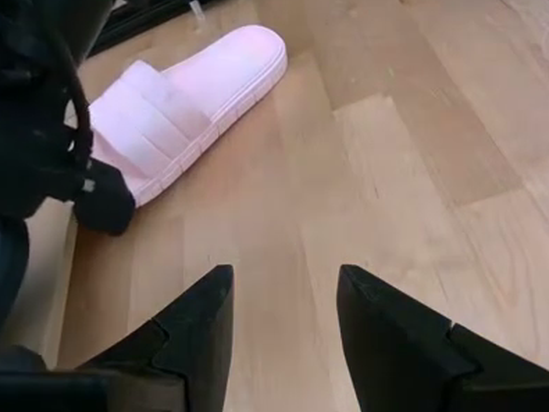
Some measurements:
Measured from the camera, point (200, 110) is 38.2 centimetres away.
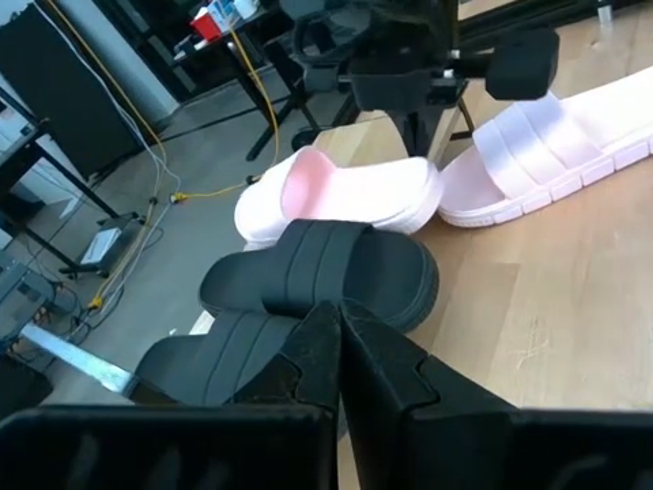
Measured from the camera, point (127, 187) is 419.4 centimetres away.
